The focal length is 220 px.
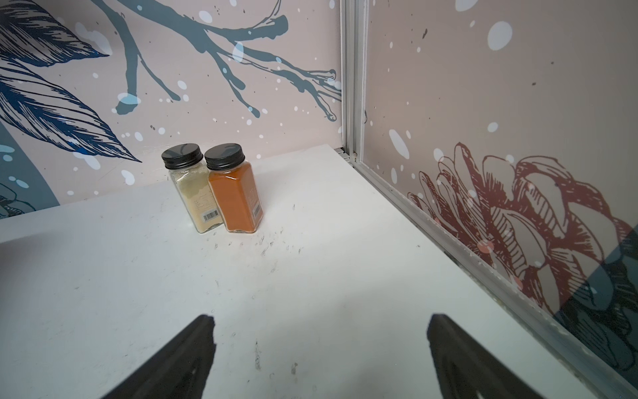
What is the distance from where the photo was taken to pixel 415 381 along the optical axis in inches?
6.79

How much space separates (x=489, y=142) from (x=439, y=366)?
271 millimetres

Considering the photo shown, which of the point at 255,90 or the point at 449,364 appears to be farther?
the point at 255,90

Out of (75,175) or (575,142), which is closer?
(575,142)

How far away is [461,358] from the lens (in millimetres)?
74

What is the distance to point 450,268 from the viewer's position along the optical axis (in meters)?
0.25

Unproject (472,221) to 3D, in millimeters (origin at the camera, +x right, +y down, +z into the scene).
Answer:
(218, 32, 318)

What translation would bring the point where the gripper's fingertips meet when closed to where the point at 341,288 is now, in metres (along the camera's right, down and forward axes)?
(0.023, 0.039, 0.142)

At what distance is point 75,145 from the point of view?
39.7 centimetres

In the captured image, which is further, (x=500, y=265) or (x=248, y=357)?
(x=500, y=265)

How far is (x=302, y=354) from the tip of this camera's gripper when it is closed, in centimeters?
12.1

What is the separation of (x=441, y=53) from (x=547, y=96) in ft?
0.44

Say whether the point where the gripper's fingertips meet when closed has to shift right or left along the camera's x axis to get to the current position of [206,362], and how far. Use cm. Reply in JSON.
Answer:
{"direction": "left", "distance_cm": 4.5}

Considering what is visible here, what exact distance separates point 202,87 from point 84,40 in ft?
0.54

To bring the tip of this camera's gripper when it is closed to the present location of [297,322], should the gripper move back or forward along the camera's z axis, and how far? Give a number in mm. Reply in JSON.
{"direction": "forward", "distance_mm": 116}

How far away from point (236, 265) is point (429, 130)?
0.33m

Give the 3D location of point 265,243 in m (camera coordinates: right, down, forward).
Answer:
(-0.070, 0.056, 0.295)

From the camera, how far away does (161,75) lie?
0.40m

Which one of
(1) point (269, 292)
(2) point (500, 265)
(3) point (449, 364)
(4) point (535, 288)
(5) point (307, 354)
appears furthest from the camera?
(2) point (500, 265)

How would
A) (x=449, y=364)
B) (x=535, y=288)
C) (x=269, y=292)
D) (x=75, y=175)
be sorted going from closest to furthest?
(x=449, y=364) < (x=269, y=292) < (x=535, y=288) < (x=75, y=175)

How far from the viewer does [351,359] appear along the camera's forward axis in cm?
18.5

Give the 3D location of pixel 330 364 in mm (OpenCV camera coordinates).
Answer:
(9, 127, 183)

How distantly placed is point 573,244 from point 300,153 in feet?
1.43

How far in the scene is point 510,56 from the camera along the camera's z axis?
0.739 feet

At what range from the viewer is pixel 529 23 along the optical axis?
206 millimetres

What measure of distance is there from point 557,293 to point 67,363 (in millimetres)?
475

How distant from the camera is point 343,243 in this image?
0.944ft
